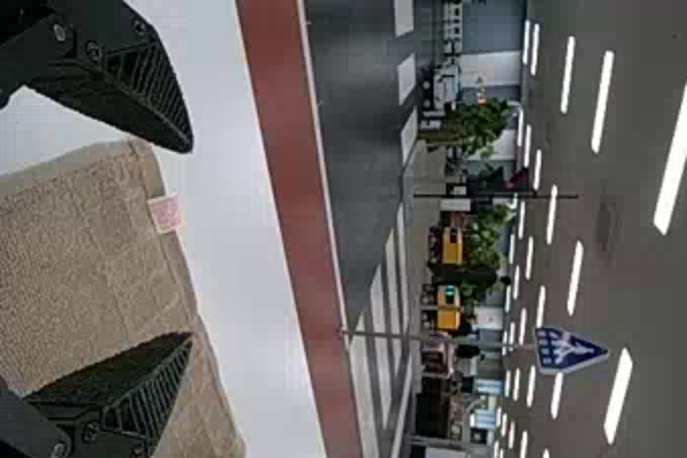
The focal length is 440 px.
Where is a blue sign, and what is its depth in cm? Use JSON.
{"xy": [566, 351], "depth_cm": 316.6}
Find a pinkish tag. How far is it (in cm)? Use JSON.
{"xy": [165, 207], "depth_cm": 31.4}
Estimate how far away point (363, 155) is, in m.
4.420
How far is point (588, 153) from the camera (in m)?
6.385
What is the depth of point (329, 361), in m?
3.488
